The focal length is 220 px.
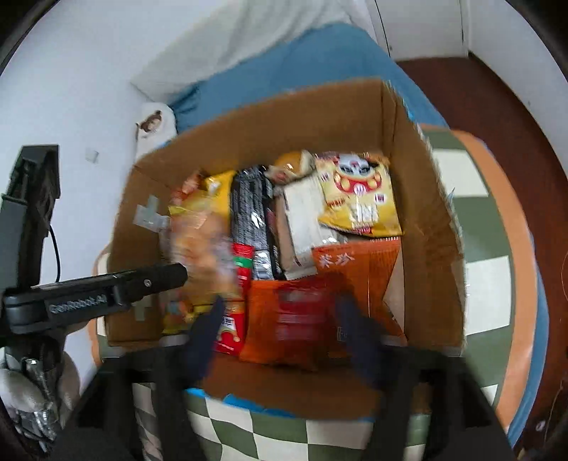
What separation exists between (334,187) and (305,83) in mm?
844

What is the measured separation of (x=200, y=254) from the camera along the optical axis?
0.22 metres

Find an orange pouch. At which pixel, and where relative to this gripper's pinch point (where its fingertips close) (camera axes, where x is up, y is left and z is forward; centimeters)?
[359,273], offset (0.8, -6.5, 5.1)

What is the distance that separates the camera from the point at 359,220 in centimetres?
19.2

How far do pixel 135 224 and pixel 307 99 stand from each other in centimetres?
27.0

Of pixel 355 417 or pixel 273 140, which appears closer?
pixel 355 417

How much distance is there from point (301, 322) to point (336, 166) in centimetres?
15.5

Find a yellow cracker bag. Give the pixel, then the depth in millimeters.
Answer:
(359,195), 194 millimeters

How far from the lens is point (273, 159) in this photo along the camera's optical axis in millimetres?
260

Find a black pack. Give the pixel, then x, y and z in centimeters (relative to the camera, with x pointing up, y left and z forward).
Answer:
[252, 212], at (3.1, 3.3, 24.0)

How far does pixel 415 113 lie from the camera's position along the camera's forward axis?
52.5 centimetres

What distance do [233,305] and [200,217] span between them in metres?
0.10

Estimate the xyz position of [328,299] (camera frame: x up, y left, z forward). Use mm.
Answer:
(-52, -42, 188)

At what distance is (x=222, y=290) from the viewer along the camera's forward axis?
212 millimetres

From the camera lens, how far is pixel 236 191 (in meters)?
0.25

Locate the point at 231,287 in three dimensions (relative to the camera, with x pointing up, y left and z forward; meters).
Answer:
(-0.048, 0.051, 0.215)

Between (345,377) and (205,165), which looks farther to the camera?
(205,165)

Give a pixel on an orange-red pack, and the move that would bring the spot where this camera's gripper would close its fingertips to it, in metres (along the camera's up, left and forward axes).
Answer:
[294, 312], offset (-0.030, -0.010, 0.067)

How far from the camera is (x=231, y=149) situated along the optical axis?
24.1 cm

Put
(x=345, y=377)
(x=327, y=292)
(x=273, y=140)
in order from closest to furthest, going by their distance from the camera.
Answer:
(x=345, y=377) → (x=327, y=292) → (x=273, y=140)

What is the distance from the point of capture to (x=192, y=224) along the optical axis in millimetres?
225
